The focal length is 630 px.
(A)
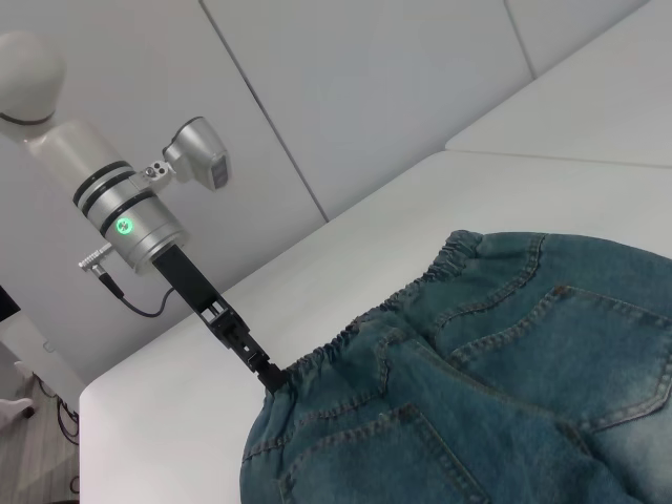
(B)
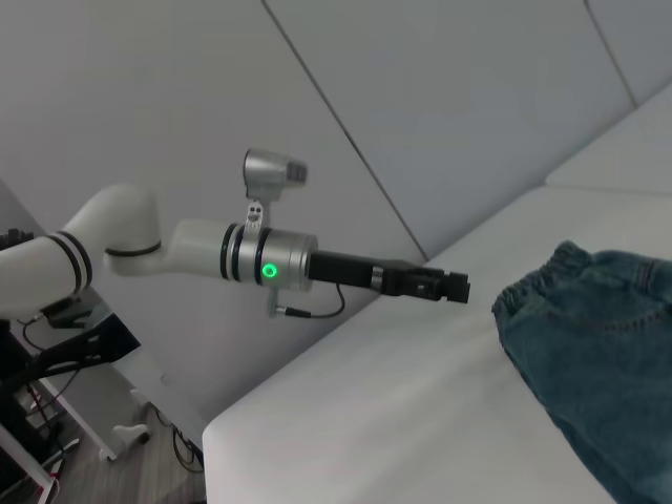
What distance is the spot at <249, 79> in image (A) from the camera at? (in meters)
Roughly 0.821 meters

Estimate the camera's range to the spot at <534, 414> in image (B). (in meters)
Roughly 0.510 meters

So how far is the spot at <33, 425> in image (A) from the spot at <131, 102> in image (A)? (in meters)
Roughly 2.422 meters

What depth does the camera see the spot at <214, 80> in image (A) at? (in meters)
Roughly 0.804 meters

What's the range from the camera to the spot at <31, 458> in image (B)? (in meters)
Roughly 3.326 meters

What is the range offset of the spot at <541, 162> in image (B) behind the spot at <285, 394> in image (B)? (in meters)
Roughly 0.139 meters

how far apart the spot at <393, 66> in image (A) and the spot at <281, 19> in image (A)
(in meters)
Roughly 0.173 meters

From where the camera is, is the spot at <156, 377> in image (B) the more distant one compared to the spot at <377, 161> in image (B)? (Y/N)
Y

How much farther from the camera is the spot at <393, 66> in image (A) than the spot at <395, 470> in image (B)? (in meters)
0.340 meters

